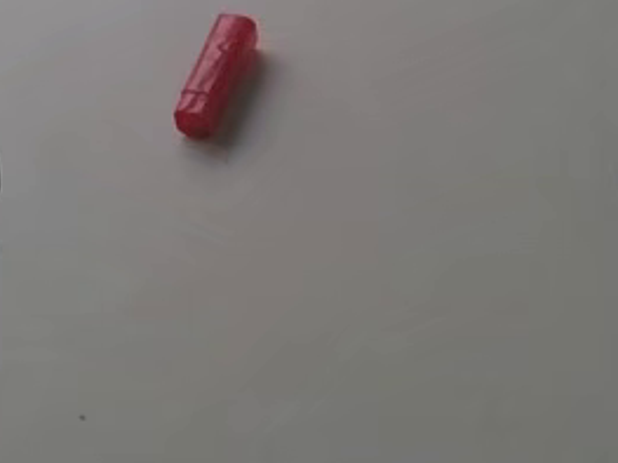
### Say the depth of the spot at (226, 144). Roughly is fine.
Roughly 20 cm from the viewpoint.

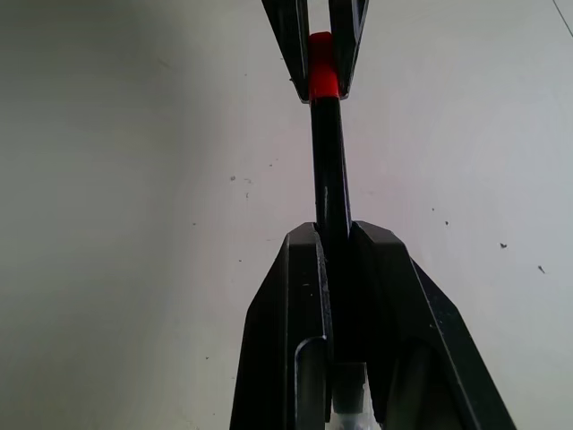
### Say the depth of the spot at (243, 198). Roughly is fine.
Roughly 16 cm from the viewpoint.

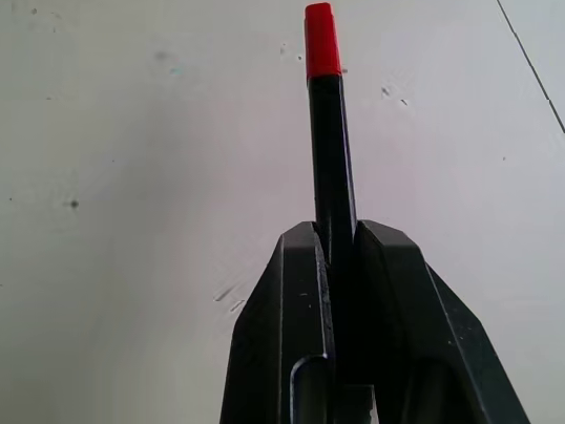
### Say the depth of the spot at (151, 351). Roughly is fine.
Roughly 12 cm from the viewpoint.

